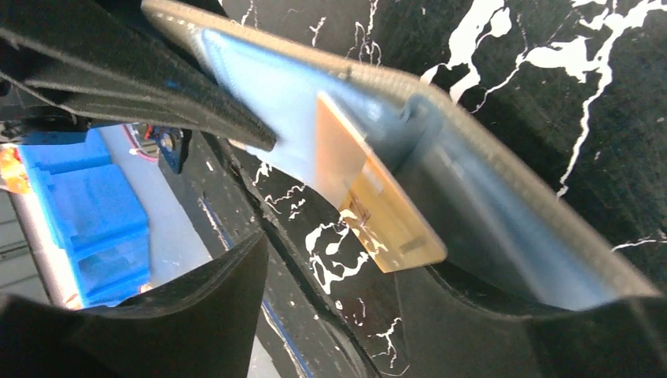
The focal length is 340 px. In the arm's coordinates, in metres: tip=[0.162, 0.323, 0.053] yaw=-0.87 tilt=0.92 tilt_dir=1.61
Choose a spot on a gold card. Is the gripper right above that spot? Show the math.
Gold card: at (357, 185)
Going straight down, the gripper lands at: (387, 209)
Offset right in the picture ≈ 0.029 m, ignoring height (the point only appears left of the landing spot because of the viewpoint)
Offset up in the picture ≈ 0.034 m
Picture right, in the arm's axes = (cos(yaw), sin(yaw)) = (cos(-0.87), sin(-0.87)) = (0.645, -0.764)
Picture up, in the arm's axes = (-sin(yaw), cos(yaw)) = (0.764, 0.645)
Move = offset right * picture right + offset up * picture up = 0.029 * (0.645, -0.764) + 0.034 * (0.764, 0.645) = (0.045, 0.000) m
Target = tip + move = (0.162, 0.323) + (0.045, 0.000) = (0.207, 0.323) m
Distance to move = sqrt(0.045^2 + 0.000^2) = 0.045 m
Lined up (within 0.02 m)? 0.045 >= 0.02, so no
